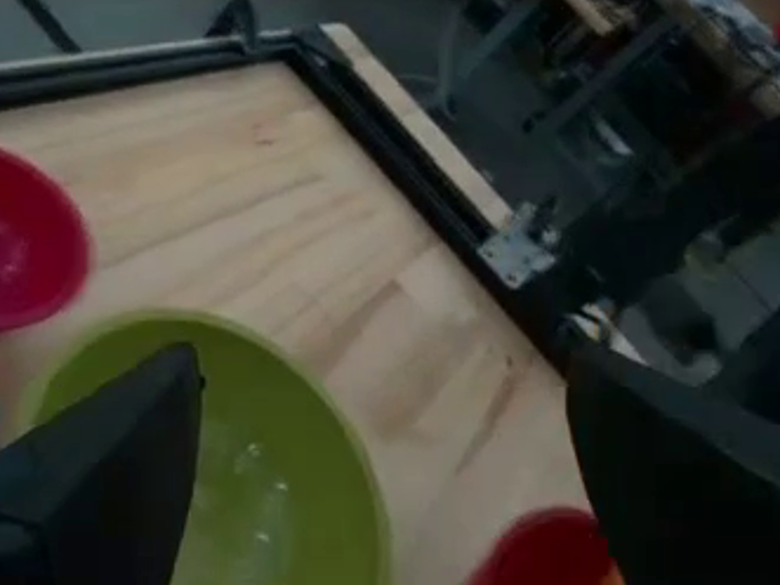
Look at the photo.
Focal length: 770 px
[request] Operator question: is the green bowl at <258, 494> on the right of the gripper? Answer yes or no.
[reply] no
[request] For alignment with the green bowl at <258, 494>, how much vertical motion in the tool frame does the gripper need (cm)? Just the number. Positive means up.
[reply] -21.1
[request] distance from camera to the green bowl at <258, 494> (cm)? Just the number.
[reply] 41.7
